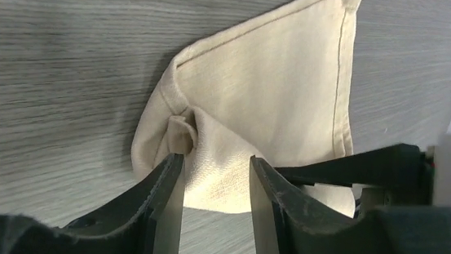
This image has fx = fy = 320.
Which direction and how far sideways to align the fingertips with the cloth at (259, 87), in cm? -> right: 3.0 cm
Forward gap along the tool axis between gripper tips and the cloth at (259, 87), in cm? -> about 8.3 cm
